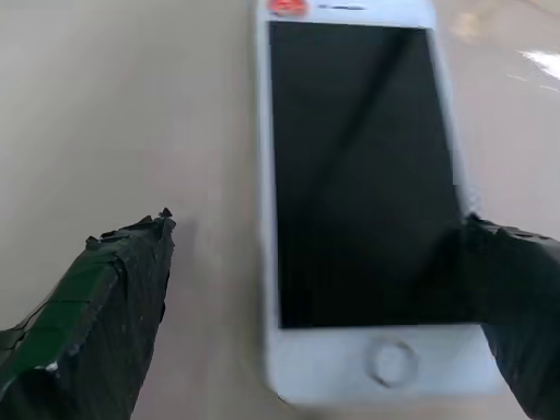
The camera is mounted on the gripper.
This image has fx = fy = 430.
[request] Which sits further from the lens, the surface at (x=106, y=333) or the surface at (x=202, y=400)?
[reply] the surface at (x=202, y=400)
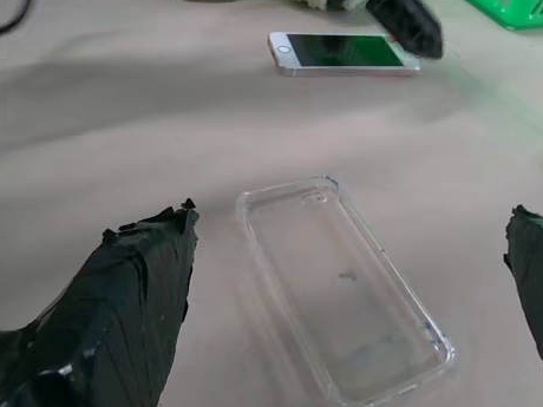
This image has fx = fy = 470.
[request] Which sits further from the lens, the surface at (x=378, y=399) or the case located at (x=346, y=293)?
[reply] the case located at (x=346, y=293)
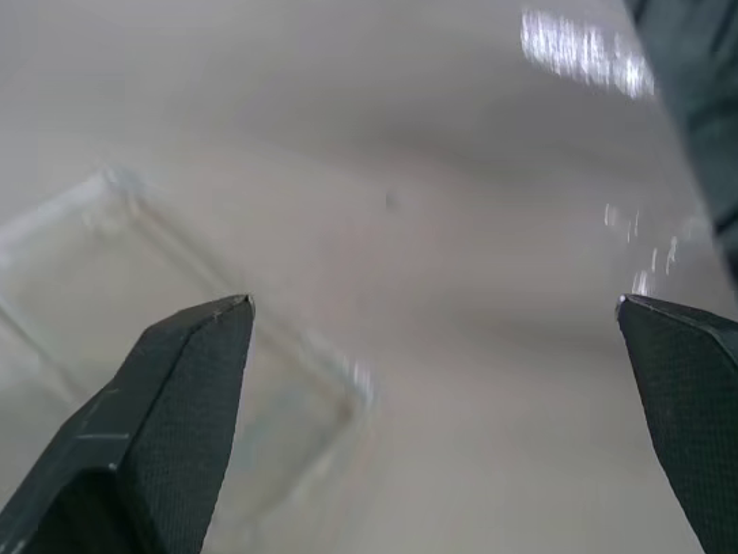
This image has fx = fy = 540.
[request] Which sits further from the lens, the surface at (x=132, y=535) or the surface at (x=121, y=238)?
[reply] the surface at (x=121, y=238)
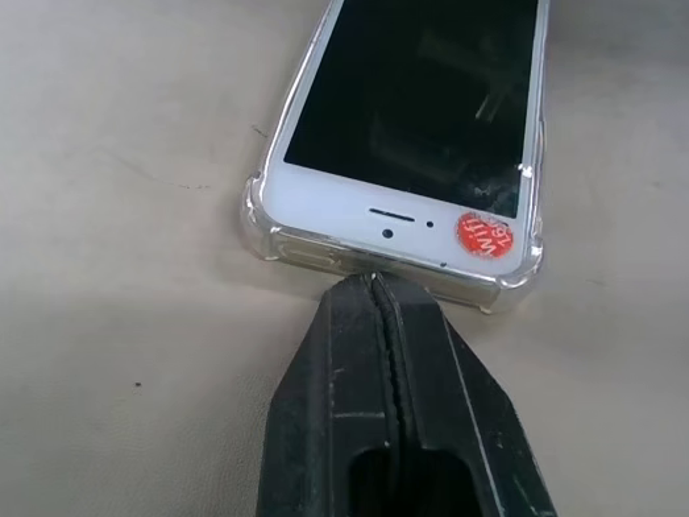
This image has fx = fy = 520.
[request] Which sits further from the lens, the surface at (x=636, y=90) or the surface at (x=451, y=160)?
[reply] the surface at (x=636, y=90)
